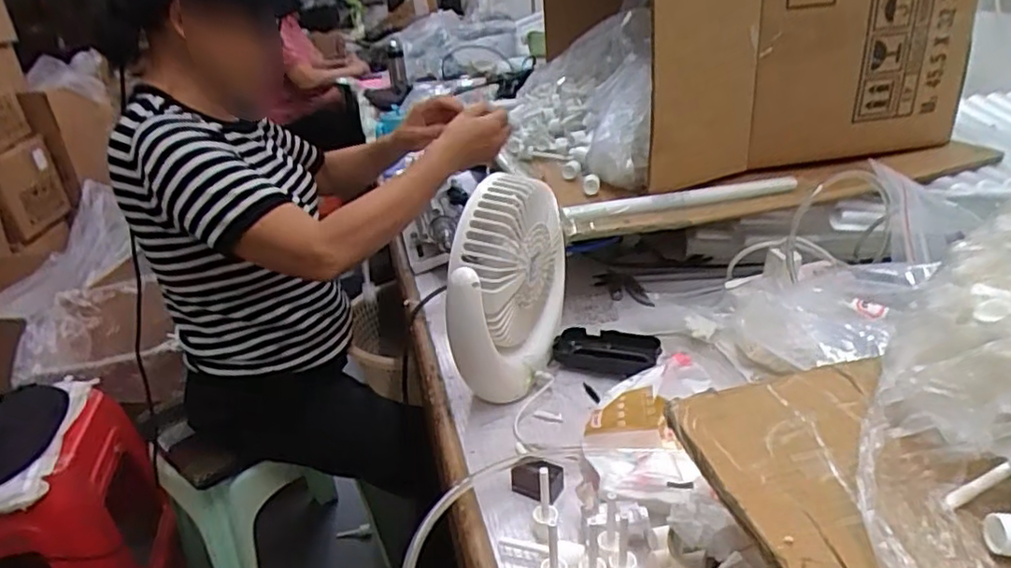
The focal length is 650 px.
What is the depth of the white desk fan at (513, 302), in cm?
64.3
